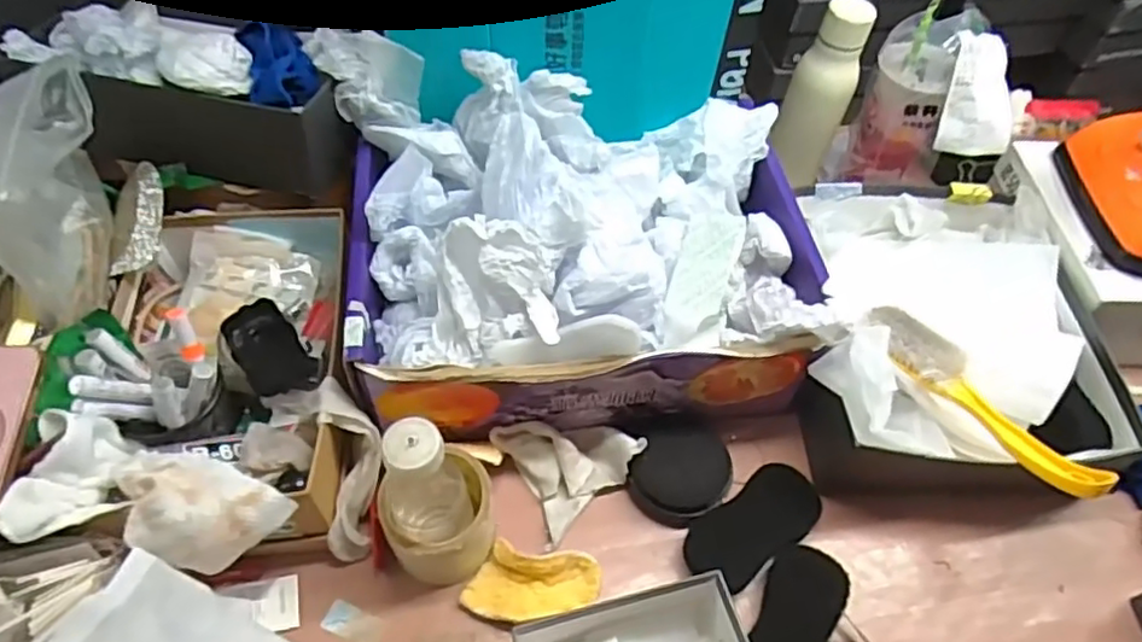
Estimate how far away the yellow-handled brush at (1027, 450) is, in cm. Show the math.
Edges: (870, 311), (1101, 495)
Real size parallel to the image plane ≈ 24.7 cm
Size in the image = √((1101 - 870)² + (495 - 311)²) = 295 px
Focal length ≈ 730 px
Distance = focal length · real size / size in the image = 730 · 24.7 / 295 = 61.1 cm
